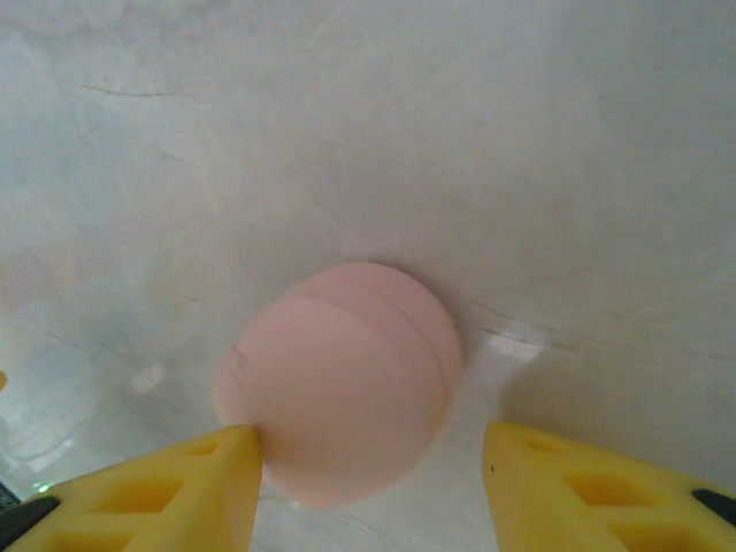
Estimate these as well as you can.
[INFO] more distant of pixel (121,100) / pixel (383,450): pixel (121,100)
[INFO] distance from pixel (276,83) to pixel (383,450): 0.073 meters
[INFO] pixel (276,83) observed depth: 0.089 meters
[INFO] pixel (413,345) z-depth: 0.077 meters
